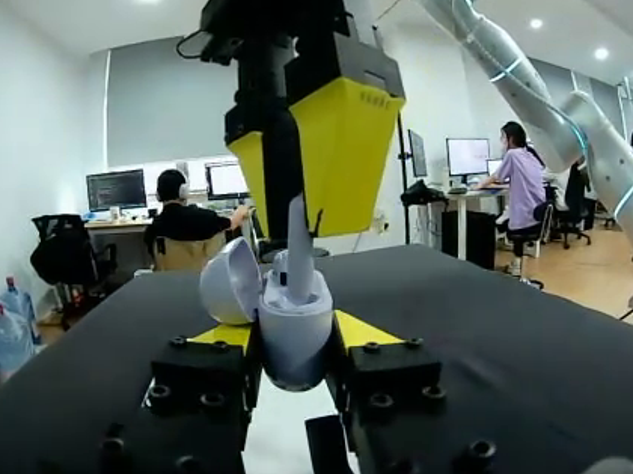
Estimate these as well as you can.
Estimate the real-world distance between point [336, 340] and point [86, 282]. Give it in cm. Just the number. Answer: 222.1
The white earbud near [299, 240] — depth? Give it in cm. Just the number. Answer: 8.9
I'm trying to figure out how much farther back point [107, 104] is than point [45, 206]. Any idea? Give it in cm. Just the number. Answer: 54.9
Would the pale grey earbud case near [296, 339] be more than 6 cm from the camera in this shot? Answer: Yep
